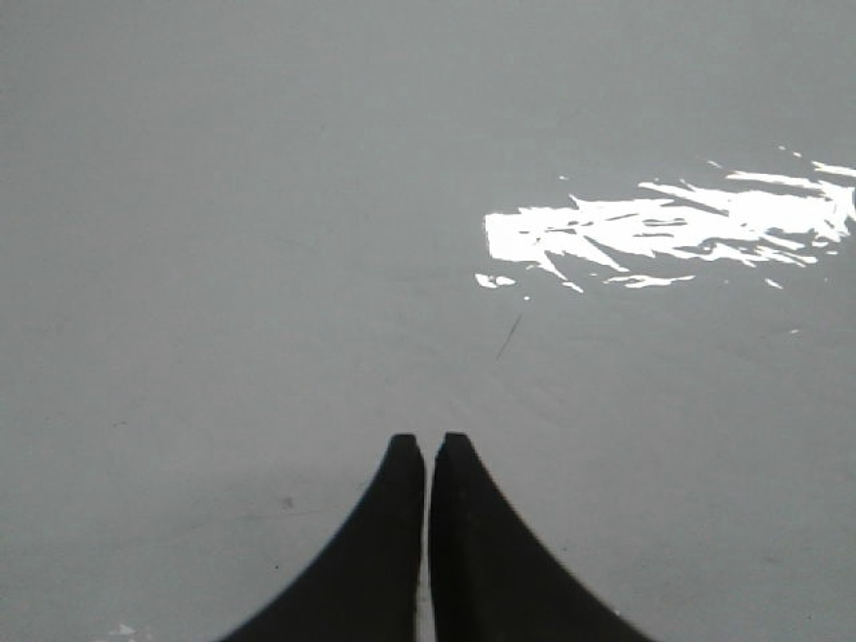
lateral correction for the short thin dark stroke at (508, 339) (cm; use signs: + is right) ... 3
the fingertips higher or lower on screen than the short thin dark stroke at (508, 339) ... lower
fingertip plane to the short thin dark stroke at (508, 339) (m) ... 0.10
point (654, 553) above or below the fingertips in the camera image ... below
